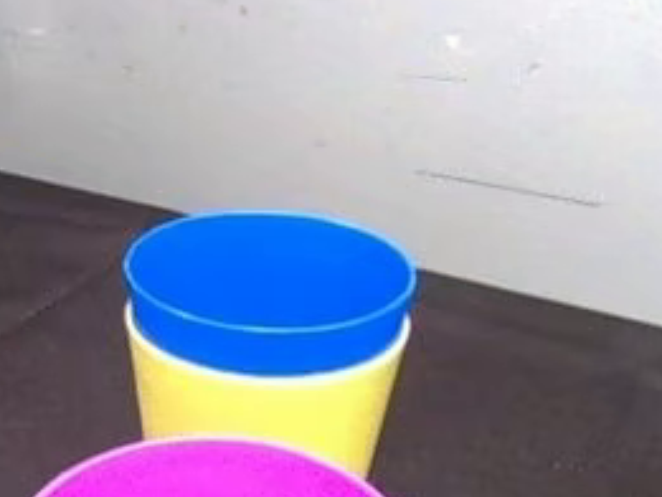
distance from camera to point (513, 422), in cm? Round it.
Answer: I'd estimate 35 cm.
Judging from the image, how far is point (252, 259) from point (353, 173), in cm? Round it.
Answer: Roughly 50 cm.
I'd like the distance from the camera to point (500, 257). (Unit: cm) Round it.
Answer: About 72 cm.
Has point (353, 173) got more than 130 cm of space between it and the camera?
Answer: No.
